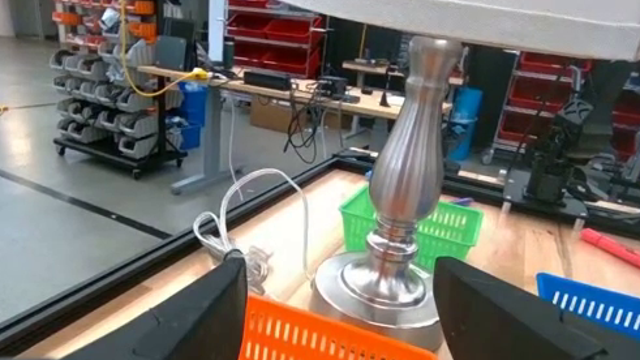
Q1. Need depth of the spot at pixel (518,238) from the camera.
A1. About 609 mm from the camera.

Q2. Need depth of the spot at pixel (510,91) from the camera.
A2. About 3567 mm from the camera.

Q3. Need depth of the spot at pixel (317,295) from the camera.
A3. About 370 mm from the camera.

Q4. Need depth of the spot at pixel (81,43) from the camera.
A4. About 2610 mm from the camera.

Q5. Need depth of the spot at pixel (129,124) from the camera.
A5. About 2616 mm from the camera.

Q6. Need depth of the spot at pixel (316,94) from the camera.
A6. About 2109 mm from the camera.

